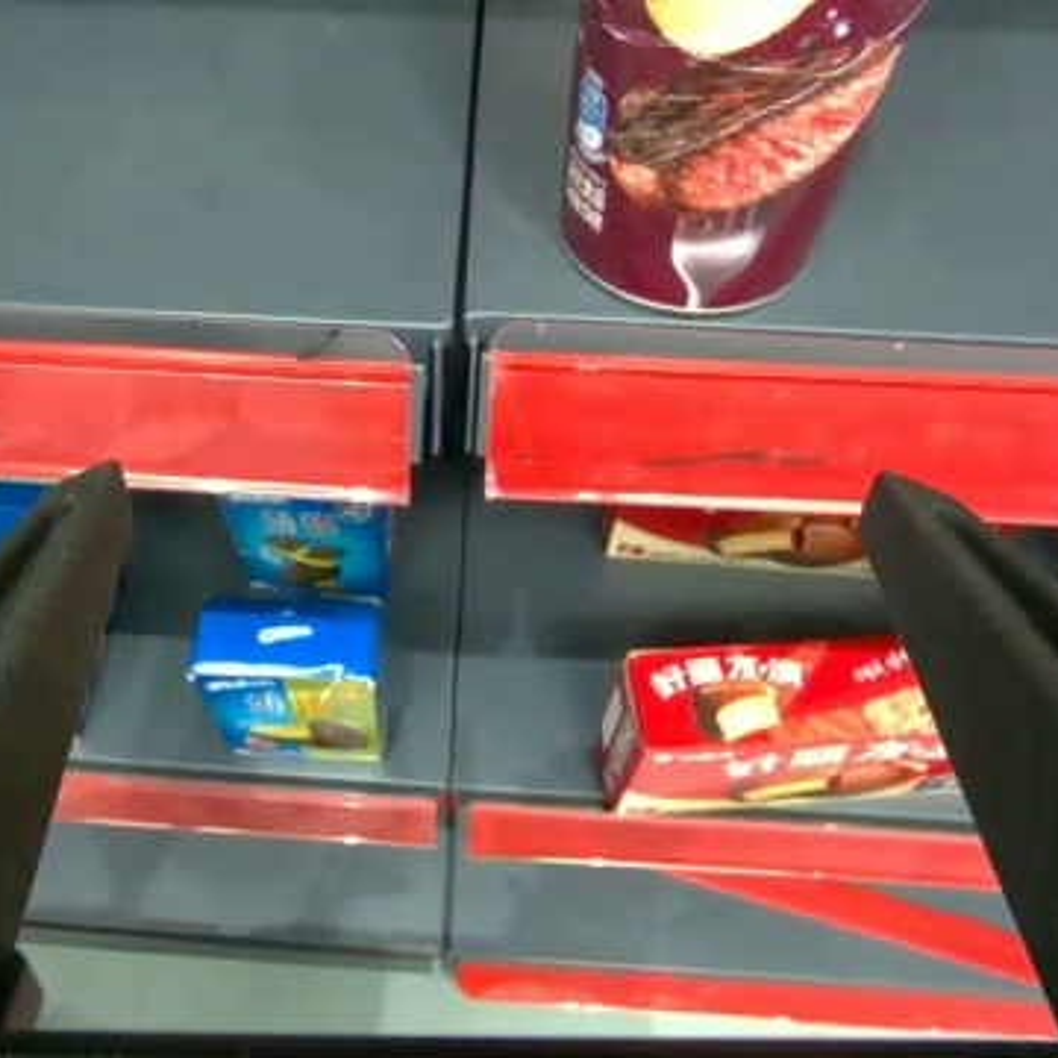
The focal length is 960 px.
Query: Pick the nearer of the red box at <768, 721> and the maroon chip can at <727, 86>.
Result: the maroon chip can
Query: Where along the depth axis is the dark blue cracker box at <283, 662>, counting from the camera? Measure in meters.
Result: approximately 0.472 meters
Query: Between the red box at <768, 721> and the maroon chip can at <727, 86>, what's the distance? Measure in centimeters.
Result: approximately 36.0 centimeters
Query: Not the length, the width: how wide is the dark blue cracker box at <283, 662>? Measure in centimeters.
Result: approximately 9.3 centimeters
